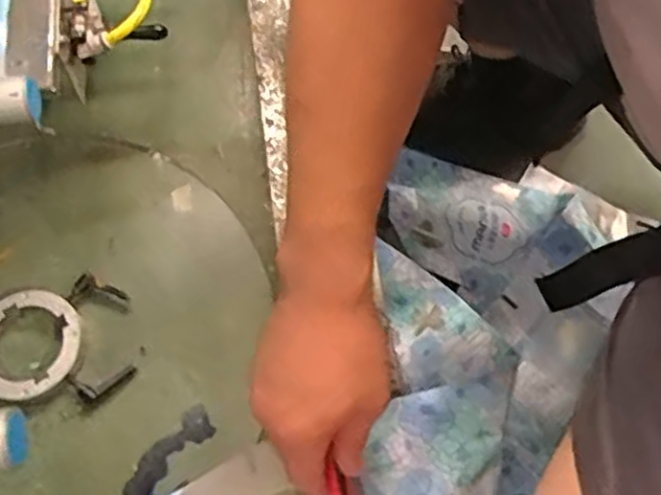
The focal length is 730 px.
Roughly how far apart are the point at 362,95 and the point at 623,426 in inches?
9.84

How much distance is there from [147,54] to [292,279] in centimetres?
52.2

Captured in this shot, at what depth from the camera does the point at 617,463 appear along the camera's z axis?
0.443 metres

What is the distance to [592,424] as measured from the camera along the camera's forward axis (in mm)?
471

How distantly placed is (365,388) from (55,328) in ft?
1.439

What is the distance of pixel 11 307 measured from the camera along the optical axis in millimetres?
769

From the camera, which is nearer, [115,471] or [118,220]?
[115,471]

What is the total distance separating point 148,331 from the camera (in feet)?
2.533

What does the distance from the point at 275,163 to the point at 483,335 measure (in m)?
0.242

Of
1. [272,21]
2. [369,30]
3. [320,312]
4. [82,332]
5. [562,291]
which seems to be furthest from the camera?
[82,332]

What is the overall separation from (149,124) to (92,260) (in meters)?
0.173

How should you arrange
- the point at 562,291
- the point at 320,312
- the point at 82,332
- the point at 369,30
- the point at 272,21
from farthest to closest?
the point at 82,332
the point at 272,21
the point at 562,291
the point at 320,312
the point at 369,30

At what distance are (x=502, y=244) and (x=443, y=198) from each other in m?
0.081

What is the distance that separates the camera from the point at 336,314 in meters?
0.448

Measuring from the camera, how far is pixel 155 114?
860mm

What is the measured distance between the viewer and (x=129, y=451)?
0.740m

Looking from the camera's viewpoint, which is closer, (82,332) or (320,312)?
(320,312)

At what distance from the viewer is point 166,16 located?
903 mm

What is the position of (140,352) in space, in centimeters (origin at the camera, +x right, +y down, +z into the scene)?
(-19.3, 10.4, 76.6)

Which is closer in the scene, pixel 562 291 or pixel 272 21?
pixel 562 291

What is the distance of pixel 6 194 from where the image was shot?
32.29 inches

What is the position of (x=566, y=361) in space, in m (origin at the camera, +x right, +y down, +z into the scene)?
(0.240, 0.113, 0.769)

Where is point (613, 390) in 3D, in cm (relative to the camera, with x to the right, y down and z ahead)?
(17.7, 8.7, 47.7)
